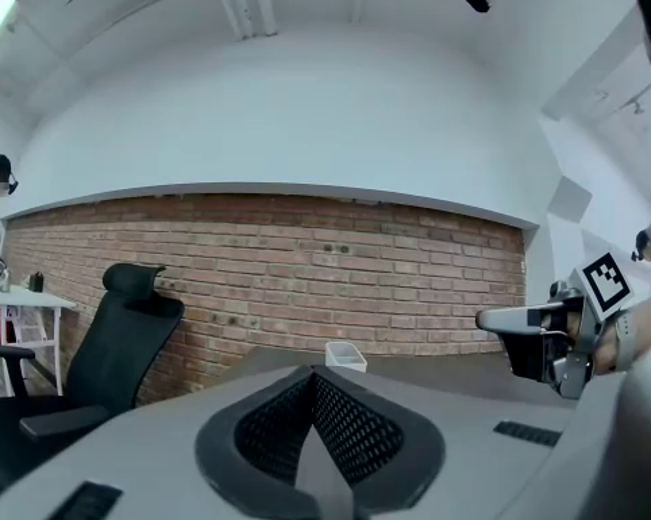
Input: For the log: distance between pixel 160,131 and pixel 472,204?
A. 167.8 centimetres B. 93.4 centimetres
Output: A. 167.8 centimetres
Input: Where along the depth axis is pixel 472,204, counting from the camera?
A. 38.9 centimetres B. 8.7 centimetres C. 82.1 centimetres D. 18.4 centimetres
Output: C. 82.1 centimetres
Input: How much distance separates the camera from pixel 160,131?
A. 83.8 centimetres B. 175.0 centimetres
Output: A. 83.8 centimetres
Input: Depth reading at pixel 328,284?
A. 24.3 centimetres B. 166.1 centimetres C. 46.1 centimetres D. 87.5 centimetres
Output: D. 87.5 centimetres
Input: What's the camera depth reading for pixel 388,358?
A. 110.4 centimetres B. 78.4 centimetres C. 155.6 centimetres
Output: B. 78.4 centimetres
Input: What's the depth to pixel 254,312?
A. 38.2 centimetres B. 83.8 centimetres C. 183.6 centimetres
Output: B. 83.8 centimetres
Input: Pixel 492,196 closer than 40 centimetres to the lens?
A. No B. Yes
Output: A. No
Input: i need the depth for pixel 141,397
A. 71.9 centimetres B. 140.0 centimetres C. 36.9 centimetres D. 272.8 centimetres
Output: A. 71.9 centimetres
